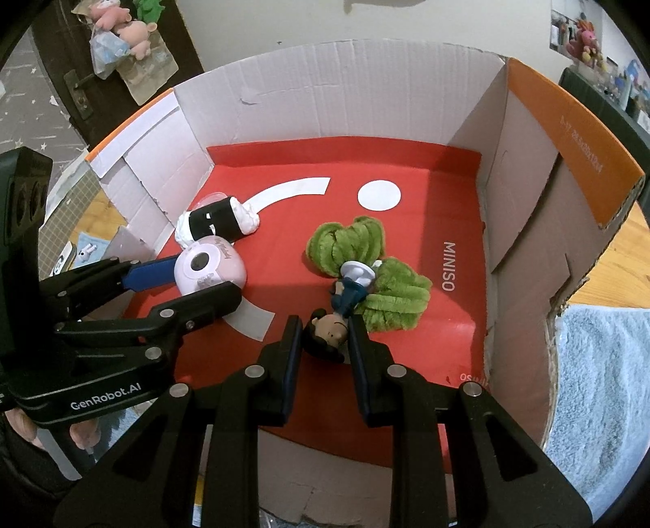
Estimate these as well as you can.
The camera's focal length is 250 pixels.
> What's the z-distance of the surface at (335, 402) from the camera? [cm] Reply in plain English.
The surface at (335, 402) sits 10.8 cm from the camera.
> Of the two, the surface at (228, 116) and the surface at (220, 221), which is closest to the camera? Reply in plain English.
Of the surface at (228, 116) and the surface at (220, 221), the one in front from the camera's view is the surface at (220, 221).
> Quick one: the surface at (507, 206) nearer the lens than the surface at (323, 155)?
Yes
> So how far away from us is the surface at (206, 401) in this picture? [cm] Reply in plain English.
The surface at (206, 401) sits 6.4 cm from the camera.
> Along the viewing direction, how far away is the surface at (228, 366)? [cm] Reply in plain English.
The surface at (228, 366) appears at a camera distance of 12.8 cm.
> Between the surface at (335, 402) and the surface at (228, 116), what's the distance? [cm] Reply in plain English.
In the real scene, the surface at (335, 402) and the surface at (228, 116) are separated by 23.5 cm, point to point.
